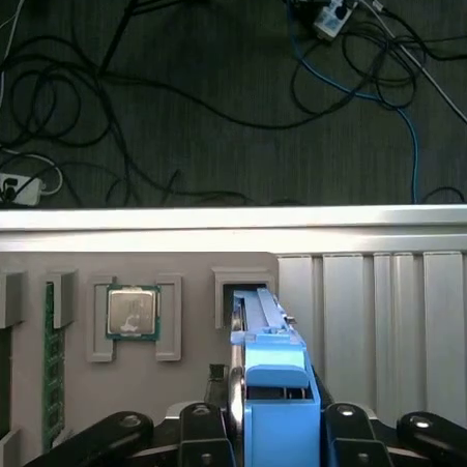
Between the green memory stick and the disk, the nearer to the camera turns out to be the disk.
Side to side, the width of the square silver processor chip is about 3.3 cm.
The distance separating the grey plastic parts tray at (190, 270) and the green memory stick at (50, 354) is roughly 10.8 cm.
